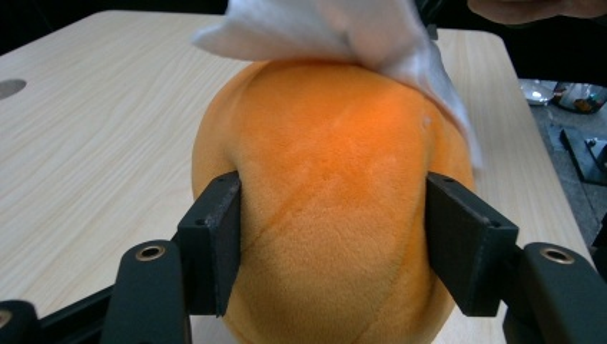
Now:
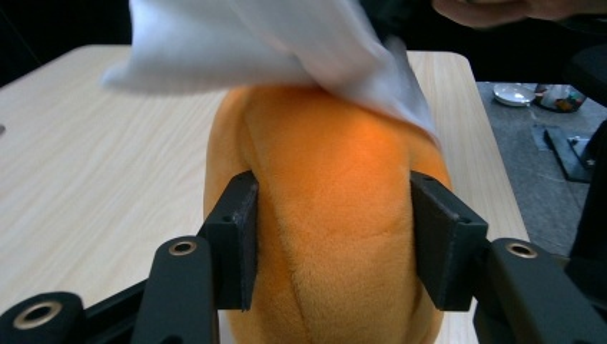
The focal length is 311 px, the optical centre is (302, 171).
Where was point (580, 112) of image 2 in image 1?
[599, 114]
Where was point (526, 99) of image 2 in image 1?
[544, 98]
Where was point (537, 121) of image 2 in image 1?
[554, 120]
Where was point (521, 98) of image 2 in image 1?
[539, 96]
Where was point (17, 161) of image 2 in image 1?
[39, 114]
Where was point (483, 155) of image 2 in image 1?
[520, 131]
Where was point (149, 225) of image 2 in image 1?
[173, 180]
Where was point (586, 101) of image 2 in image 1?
[605, 103]
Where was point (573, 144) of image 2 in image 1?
[590, 145]
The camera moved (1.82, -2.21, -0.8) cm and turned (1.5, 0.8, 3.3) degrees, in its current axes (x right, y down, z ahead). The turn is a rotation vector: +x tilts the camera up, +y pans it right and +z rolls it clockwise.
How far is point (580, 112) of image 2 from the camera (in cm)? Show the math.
Match in image 1: (599, 114)
Lens distortion: small
Without the rotation = (599, 114) rotated by (-1.5, -0.8, -3.3) degrees = (586, 107)
Disparity in x = 586 − 580 = 6 px, too small to triangulate
Estimated depth ≈ 136.5 cm
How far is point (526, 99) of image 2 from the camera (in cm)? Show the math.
Match in image 1: (544, 98)
Lens distortion: small
Without the rotation = (544, 98) rotated by (-1.5, -0.8, -3.3) degrees = (531, 94)
Disparity in x = 531 − 526 = 5 px, too small to triangulate
Estimated depth ≈ 140.3 cm
